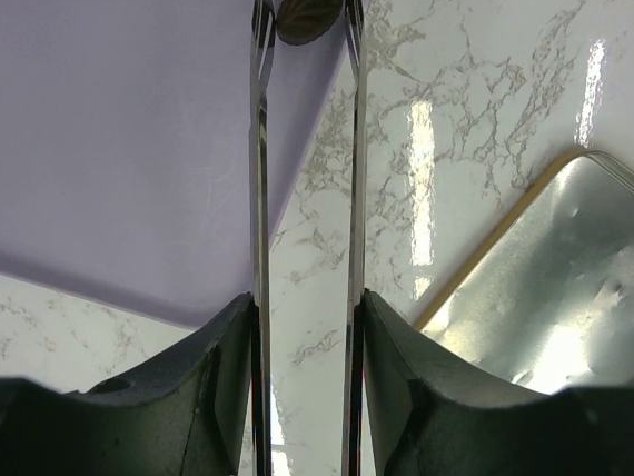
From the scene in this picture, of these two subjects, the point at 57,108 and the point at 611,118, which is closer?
the point at 57,108

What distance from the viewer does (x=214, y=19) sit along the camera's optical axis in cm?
21.2

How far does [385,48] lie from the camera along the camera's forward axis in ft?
0.734

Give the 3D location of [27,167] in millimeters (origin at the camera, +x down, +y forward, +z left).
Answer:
(-38, 233, 157)

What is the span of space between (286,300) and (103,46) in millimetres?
172

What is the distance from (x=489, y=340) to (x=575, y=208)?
0.101m

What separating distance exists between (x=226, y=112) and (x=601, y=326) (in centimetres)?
27.9

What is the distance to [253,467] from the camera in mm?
320

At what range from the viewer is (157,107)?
226 millimetres

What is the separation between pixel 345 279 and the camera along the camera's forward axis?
274 millimetres

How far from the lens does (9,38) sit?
0.210 m

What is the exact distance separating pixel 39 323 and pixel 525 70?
0.324 m

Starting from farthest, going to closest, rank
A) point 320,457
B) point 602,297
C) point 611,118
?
point 320,457 → point 602,297 → point 611,118

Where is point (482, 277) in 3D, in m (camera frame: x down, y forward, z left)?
(0.025, 0.275, -0.104)

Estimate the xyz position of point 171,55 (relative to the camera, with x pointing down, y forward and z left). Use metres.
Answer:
(-0.091, 0.217, 0.072)

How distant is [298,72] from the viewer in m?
0.223

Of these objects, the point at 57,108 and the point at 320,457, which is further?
the point at 320,457

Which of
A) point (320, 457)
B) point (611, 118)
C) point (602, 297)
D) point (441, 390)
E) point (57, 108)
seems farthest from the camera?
point (320, 457)

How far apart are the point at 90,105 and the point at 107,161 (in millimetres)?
30

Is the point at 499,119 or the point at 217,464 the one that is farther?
the point at 499,119

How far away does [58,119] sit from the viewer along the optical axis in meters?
0.225

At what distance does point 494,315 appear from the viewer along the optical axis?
287 mm

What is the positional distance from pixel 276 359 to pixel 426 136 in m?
0.173
